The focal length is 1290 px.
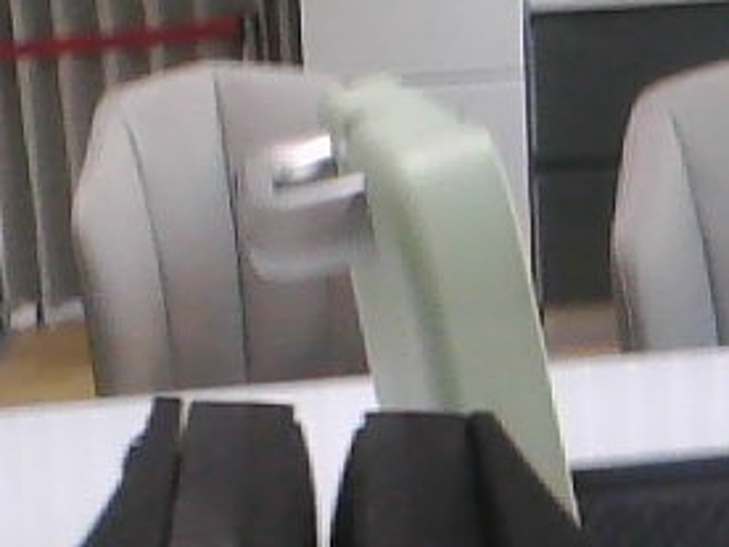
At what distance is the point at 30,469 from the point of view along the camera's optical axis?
80.0 centimetres

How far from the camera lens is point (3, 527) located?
0.721 meters

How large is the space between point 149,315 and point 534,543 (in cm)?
162.3

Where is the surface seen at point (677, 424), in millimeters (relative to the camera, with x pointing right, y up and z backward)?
(193, -92, -811)

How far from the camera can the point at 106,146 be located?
1665 millimetres

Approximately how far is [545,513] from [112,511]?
1.25 inches

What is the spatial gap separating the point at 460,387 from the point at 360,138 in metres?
0.107

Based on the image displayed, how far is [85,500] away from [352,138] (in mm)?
410

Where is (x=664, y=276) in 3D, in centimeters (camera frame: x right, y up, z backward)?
(30.8, -0.2, -134.0)

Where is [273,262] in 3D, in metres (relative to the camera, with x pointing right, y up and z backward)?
(-0.026, 0.003, -0.372)

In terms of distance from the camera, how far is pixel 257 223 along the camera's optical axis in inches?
14.78

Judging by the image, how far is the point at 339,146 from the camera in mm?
443

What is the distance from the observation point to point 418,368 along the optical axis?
0.332 meters

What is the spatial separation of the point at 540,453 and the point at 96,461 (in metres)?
0.534

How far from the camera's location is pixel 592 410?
84.5 cm

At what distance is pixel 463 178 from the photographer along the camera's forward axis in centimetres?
32.0

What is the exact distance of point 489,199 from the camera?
12.51 inches
